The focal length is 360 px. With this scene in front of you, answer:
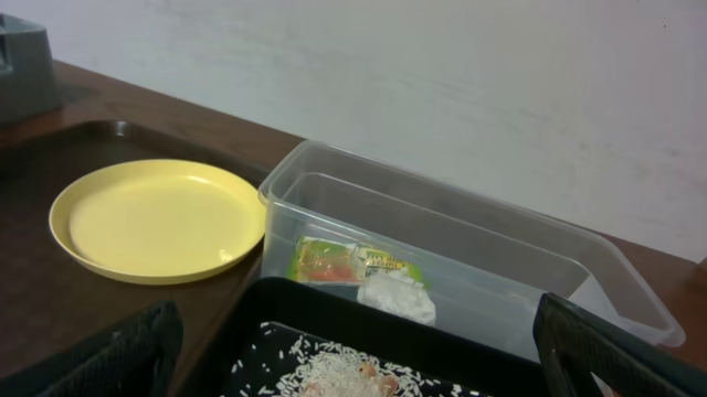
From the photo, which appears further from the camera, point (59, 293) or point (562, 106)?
point (562, 106)

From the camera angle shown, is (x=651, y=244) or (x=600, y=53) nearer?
(x=600, y=53)

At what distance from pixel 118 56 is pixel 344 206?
0.531 m

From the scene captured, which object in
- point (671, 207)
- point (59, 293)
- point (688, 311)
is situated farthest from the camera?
point (671, 207)

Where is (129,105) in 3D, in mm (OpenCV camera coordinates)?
(-349, -145, 563)

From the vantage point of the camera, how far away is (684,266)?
588 millimetres

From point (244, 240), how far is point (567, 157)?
1.671ft

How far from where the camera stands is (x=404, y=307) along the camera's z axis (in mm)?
285

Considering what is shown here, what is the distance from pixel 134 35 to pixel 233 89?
186 mm

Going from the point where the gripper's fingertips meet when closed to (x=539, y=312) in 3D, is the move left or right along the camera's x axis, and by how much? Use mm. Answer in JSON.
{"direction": "right", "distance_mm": 48}

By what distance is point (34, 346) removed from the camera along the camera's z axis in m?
0.224

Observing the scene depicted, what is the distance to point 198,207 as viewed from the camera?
37.9cm

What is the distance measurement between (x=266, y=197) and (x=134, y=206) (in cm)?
18.5

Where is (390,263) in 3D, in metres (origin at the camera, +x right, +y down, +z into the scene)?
(0.031, 0.051, 0.276)

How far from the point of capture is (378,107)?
58.3 cm

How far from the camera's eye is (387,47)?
539 mm

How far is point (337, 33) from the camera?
1.779ft

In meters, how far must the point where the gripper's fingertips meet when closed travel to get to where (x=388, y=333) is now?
0.193

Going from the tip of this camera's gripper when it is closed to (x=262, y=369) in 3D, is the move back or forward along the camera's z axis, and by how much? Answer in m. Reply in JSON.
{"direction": "forward", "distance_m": 0.154}

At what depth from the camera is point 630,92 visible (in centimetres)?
51.1

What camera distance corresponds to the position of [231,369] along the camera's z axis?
242 mm

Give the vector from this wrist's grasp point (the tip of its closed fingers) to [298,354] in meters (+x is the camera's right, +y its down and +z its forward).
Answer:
(-0.038, 0.083, 0.171)

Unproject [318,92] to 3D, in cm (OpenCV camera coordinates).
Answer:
(-5.2, -17.2, 58.8)

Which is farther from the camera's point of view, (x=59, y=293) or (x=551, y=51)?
(x=551, y=51)

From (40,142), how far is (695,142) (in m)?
0.868

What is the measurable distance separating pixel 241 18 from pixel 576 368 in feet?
2.014

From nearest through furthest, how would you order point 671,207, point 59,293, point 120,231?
point 59,293, point 120,231, point 671,207
